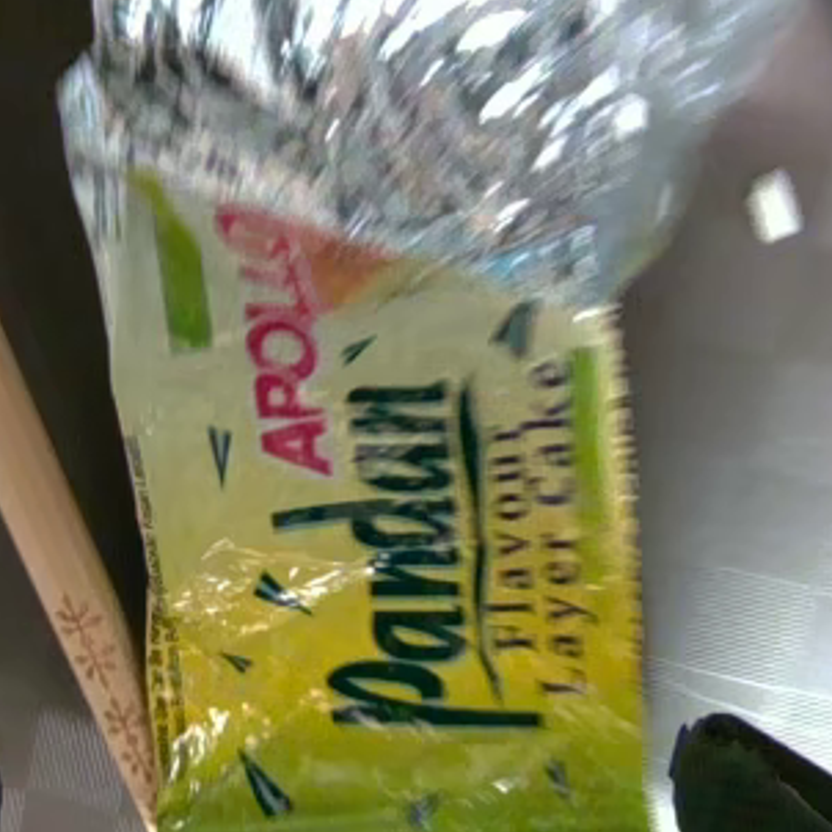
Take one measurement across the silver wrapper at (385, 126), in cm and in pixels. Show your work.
Real span ≈ 6.5 cm
Edges: (67, 126), (703, 126)
Span in the image = 703 - 67 = 636 px
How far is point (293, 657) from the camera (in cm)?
8.7
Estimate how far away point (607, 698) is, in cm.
8.4
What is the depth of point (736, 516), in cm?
10.3
